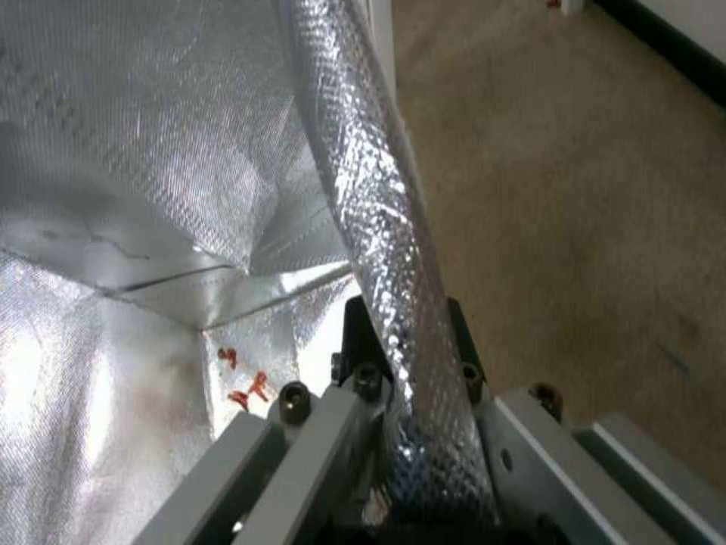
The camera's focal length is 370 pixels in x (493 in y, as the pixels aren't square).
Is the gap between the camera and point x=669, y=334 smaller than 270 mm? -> no
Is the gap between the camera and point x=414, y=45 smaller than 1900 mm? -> yes
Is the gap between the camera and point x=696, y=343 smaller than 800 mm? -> yes
